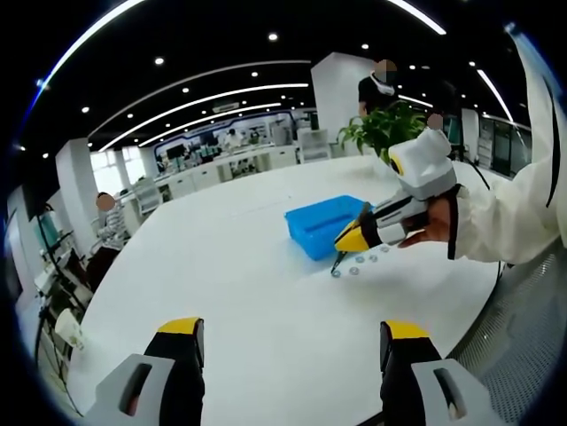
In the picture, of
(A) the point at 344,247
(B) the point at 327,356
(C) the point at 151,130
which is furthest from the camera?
(C) the point at 151,130

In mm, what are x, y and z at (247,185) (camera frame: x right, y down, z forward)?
(-223, -213, 850)

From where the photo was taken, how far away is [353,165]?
0.952 metres

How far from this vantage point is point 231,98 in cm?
415.6

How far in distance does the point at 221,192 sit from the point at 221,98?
4.959m

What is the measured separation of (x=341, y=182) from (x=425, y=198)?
0.553 metres

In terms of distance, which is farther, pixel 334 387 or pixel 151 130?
pixel 151 130

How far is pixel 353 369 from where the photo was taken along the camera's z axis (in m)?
0.151

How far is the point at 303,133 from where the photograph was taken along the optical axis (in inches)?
103.20

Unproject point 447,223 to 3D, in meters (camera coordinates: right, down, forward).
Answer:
(0.187, -0.009, 0.173)

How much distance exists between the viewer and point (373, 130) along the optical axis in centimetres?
60.3

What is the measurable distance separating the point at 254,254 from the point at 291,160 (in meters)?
2.526

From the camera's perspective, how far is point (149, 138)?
13.393 feet

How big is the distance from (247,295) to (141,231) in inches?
26.81

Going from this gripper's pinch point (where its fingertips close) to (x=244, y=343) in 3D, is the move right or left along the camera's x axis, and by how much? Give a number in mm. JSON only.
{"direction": "left", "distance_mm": 67}

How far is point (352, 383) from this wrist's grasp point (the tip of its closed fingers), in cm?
11.4

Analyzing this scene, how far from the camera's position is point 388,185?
61.8 cm

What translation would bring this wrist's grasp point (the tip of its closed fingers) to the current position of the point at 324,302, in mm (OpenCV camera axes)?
(38, 39, 127)

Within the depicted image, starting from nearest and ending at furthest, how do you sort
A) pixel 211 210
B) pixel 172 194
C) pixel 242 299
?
pixel 242 299
pixel 211 210
pixel 172 194

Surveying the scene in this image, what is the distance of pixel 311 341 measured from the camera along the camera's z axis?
0.193m

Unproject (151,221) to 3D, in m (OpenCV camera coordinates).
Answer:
(-0.667, -0.044, 0.688)

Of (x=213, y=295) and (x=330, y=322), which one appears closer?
(x=330, y=322)

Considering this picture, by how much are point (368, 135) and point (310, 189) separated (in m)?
0.332

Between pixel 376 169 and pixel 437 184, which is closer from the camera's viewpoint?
pixel 437 184

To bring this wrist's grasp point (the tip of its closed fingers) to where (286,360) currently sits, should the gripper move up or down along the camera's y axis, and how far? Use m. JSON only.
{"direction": "down", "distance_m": 0.087}

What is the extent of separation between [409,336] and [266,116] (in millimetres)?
5952

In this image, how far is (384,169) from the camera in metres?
0.713
